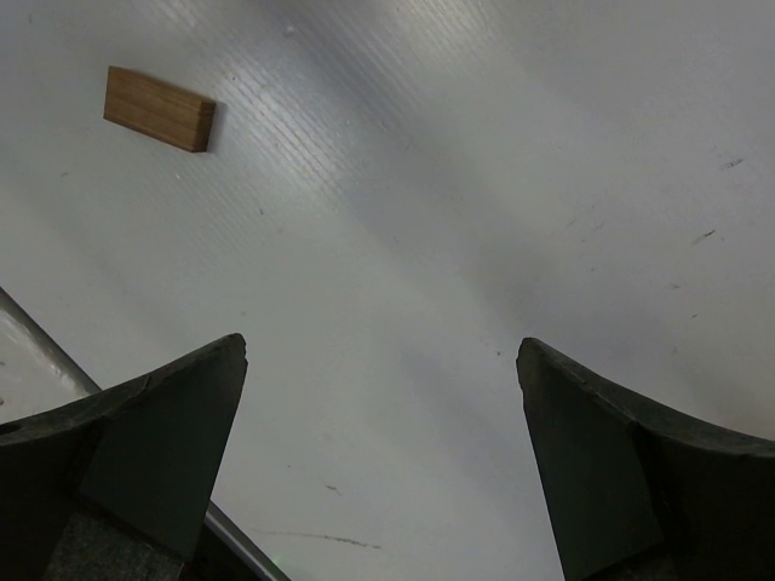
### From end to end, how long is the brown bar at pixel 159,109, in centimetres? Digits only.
6.2

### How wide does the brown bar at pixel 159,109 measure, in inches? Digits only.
1.2

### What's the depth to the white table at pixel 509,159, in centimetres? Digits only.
24.8

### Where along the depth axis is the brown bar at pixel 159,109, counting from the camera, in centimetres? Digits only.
26.3

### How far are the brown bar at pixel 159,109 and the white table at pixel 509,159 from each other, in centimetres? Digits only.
19.4

